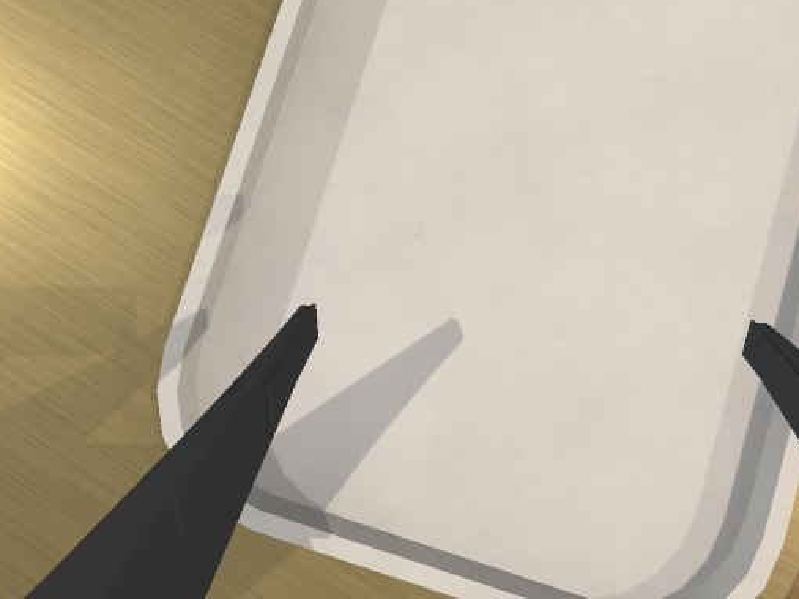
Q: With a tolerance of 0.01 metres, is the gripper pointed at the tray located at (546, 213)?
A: no
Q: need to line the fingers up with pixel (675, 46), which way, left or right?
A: right
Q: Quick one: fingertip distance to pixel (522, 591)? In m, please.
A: approximately 0.144 metres
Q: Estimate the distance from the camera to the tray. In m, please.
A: approximately 0.232 metres
